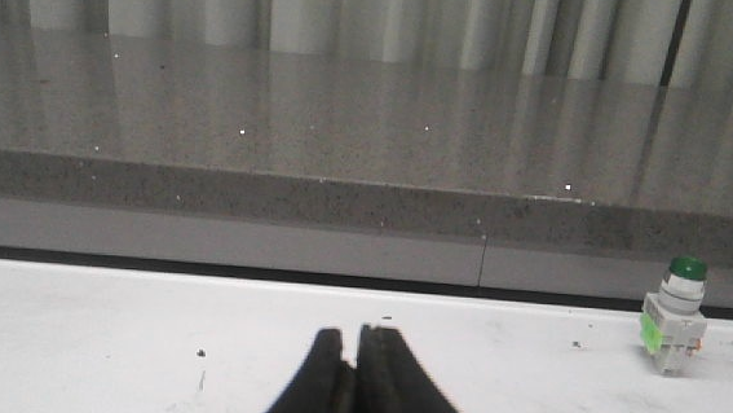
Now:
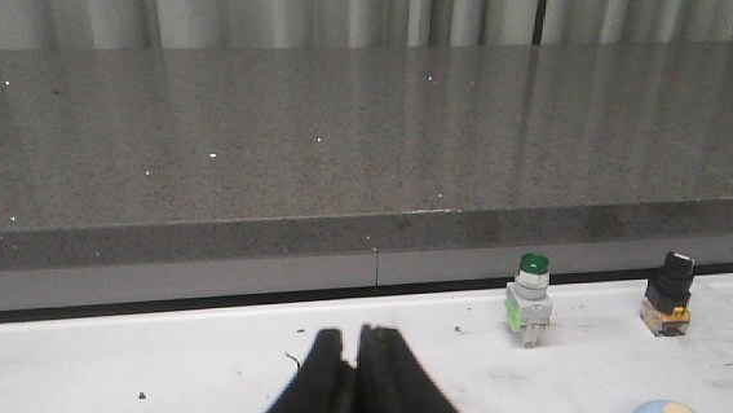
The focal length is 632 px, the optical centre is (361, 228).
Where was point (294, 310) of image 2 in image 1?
[381, 297]
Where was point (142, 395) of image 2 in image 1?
[202, 353]
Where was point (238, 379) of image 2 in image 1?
hidden
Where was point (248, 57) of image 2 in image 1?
[355, 65]
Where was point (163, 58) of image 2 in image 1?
[270, 57]
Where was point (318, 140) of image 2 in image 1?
[426, 129]
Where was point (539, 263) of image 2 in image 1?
[694, 267]
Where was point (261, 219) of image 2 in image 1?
[361, 182]
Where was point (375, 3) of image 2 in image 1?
[492, 26]
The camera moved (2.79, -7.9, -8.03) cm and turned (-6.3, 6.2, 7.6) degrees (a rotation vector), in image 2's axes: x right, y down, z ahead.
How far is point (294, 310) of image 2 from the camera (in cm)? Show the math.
Same point in image 1: (381, 297)
Lens distortion: small
Corrected for the turn = (381, 297) rotated by (6.3, -6.2, -7.6) degrees = (317, 229)
Disparity in y = 229 - 310 = -81 px
Pixels from centre = 229 - 228 = 1 px
Depth = (focal length × move down - pixels from centre × move ahead) / disparity = (632 × (-7.9) - 1 × (-8.03)) / (-81) = (-4992.8 - (-8.03)) / (-81) = -4984.77 / (-81) = 61.5 cm
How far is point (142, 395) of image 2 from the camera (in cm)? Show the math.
Same point in image 1: (202, 353)
Lens distortion: small
Corrected for the turn = (202, 353) rotated by (6.3, -6.2, -7.6) degrees = (144, 310)
Disparity in y = 310 - 395 = -85 px
Pixels from centre = 310 - 228 = 82 px
Depth = (focal length × move down - pixels from centre × move ahead) / disparity = (632 × (-7.9) - 82 × (-8.03)) / (-85) = (-4992.8 - (-658.46)) / (-85) = -4334.34 / (-85) = 51.0 cm
